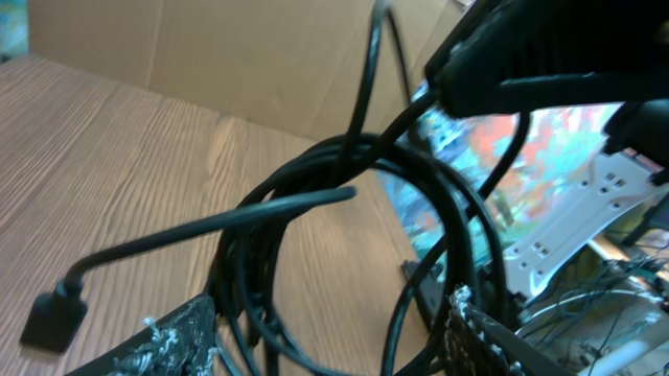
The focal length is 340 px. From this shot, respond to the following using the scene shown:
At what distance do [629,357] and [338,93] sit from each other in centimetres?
134.7

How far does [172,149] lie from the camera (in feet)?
2.05

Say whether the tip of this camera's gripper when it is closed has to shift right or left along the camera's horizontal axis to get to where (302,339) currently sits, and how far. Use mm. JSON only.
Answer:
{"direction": "left", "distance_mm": 42}

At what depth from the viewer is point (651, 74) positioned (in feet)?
0.33

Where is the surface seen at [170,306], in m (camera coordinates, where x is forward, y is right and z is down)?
(0.395, -0.193, 0.138)

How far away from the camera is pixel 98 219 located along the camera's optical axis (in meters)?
0.44

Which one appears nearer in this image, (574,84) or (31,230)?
(574,84)

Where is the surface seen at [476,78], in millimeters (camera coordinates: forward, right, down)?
(95, 39, -31)

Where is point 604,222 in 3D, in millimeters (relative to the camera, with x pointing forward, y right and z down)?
(349, 279, 36)

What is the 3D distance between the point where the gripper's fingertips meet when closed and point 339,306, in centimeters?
43.4

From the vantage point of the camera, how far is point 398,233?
732mm

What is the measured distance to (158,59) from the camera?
714mm

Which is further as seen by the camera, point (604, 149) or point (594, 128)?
point (594, 128)

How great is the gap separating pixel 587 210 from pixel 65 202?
62.7 centimetres

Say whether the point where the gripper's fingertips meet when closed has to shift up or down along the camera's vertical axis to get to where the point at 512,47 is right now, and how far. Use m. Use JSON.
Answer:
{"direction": "up", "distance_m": 0.072}

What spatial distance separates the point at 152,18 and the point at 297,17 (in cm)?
28.8

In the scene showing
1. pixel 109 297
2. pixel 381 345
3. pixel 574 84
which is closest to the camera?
pixel 574 84

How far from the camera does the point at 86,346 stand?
330mm

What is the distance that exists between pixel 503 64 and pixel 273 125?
2.644 ft

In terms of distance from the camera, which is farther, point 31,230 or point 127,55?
point 127,55

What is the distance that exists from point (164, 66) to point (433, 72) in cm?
77.5

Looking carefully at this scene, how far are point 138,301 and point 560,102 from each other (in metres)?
0.44

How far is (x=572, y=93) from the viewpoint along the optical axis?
101mm

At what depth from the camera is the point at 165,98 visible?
75.2cm

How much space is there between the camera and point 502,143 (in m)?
1.07

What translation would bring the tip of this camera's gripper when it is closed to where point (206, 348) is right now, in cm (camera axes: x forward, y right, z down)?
(-1.0, -3.2, 0.7)

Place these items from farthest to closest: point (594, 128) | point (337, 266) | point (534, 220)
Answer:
point (534, 220)
point (594, 128)
point (337, 266)
